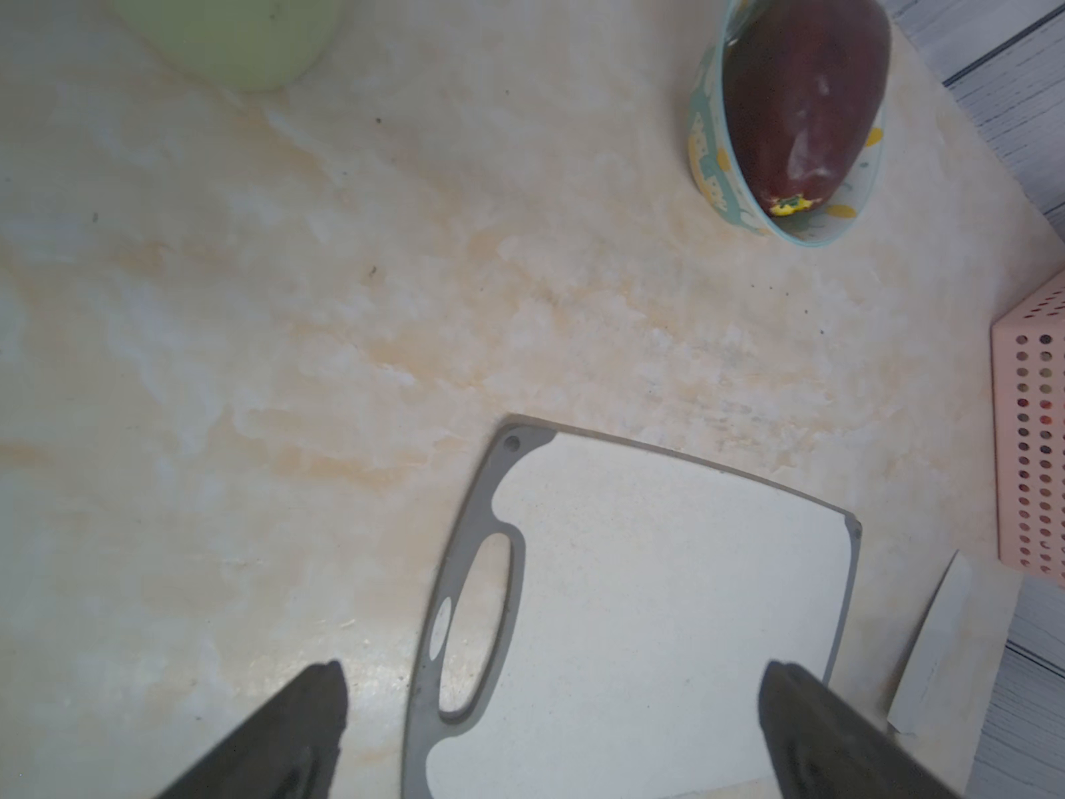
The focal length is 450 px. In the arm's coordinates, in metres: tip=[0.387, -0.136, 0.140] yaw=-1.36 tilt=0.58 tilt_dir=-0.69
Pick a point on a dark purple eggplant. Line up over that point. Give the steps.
Dark purple eggplant: at (806, 64)
Going straight down, the gripper lands at: (411, 503)
Gap right in the picture: about 0.155 m
Gap up in the picture: about 0.175 m
Picture right, in the arm's axes = (cos(yaw), sin(yaw)) = (cos(-1.36), sin(-1.36)) = (0.209, -0.978)
Picture up, in the arm's axes = (-sin(yaw), cos(yaw)) = (0.978, 0.209)
Move = gap right * picture right + gap up * picture up = 0.155 * (0.209, -0.978) + 0.175 * (0.978, 0.209) = (0.204, -0.115) m
Target = tip + move = (0.387, -0.136) + (0.204, -0.115) = (0.591, -0.251) m
Distance to move = sqrt(0.204^2 + (-0.115)^2) = 0.234 m
Lined up to begin with (within 0.02 m)? 0.234 >= 0.02, so no
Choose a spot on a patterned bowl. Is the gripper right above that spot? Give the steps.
Patterned bowl: at (811, 228)
Going straight down, the gripper lands at: (411, 503)
Gap right in the picture: about 0.203 m
Gap up in the picture: about 0.124 m
Picture right, in the arm's axes = (cos(yaw), sin(yaw)) = (cos(-1.36), sin(-1.36)) = (0.209, -0.978)
Picture up, in the arm's axes = (-sin(yaw), cos(yaw)) = (0.978, 0.209)
Move = gap right * picture right + gap up * picture up = 0.203 * (0.209, -0.978) + 0.124 * (0.978, 0.209) = (0.164, -0.173) m
Target = tip + move = (0.387, -0.136) + (0.164, -0.173) = (0.551, -0.309) m
Distance to move = sqrt(0.164^2 + (-0.173)^2) = 0.238 m
Lined up (within 0.02 m)? 0.238 >= 0.02, so no
